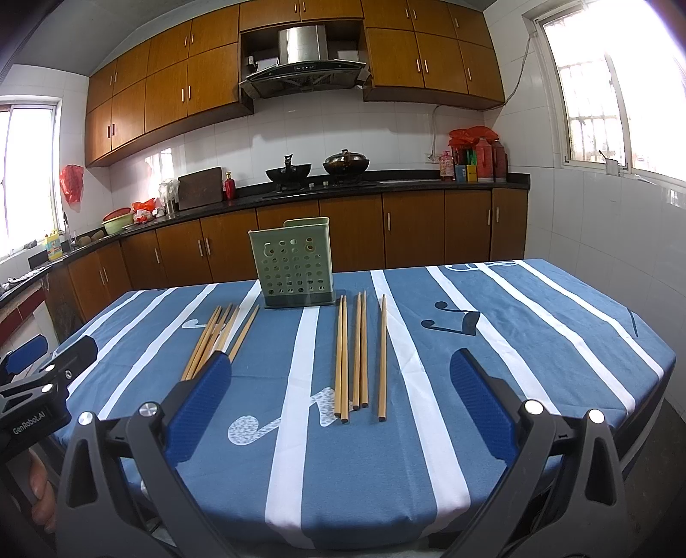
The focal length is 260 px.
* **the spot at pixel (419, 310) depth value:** 40.9 cm
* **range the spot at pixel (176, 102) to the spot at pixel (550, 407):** 224.6 cm
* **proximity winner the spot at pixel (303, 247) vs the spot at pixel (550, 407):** the spot at pixel (550, 407)
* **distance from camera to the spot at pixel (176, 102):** 127.4 cm
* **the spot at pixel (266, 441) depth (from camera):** 20.3 cm
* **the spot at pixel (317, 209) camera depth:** 148.5 cm
